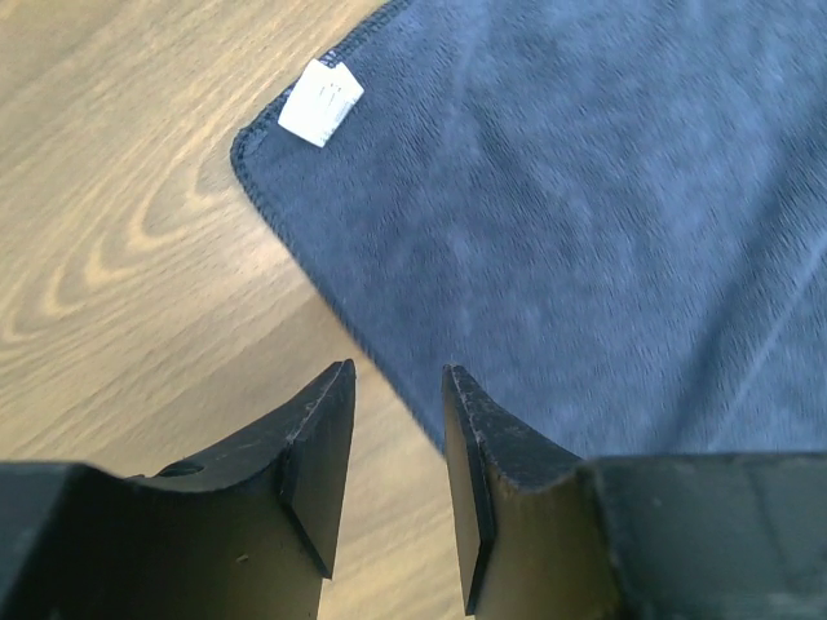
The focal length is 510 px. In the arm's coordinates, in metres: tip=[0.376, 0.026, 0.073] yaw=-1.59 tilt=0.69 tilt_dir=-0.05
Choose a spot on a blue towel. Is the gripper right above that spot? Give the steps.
Blue towel: at (564, 200)
Where the gripper would land: (399, 330)
Error right in the image ≈ 0.064 m
Error up in the image ≈ 0.050 m
Image right, in the arm's axes = (cos(yaw), sin(yaw)) = (cos(-1.59), sin(-1.59)) = (-0.019, -1.000)
Image up, in the arm's axes = (-sin(yaw), cos(yaw)) = (1.000, -0.019)
Move = error right × image right + error up × image up = 0.064 × (-0.019, -1.000) + 0.050 × (1.000, -0.019) = (0.049, -0.065) m
Goal = tip + move = (0.376, 0.026) + (0.049, -0.065) = (0.425, -0.039) m
Length of the move = √(0.049² + (-0.065)²) = 0.081 m
Lined up (within 0.02 m)? 0.081 ≥ 0.02, so no
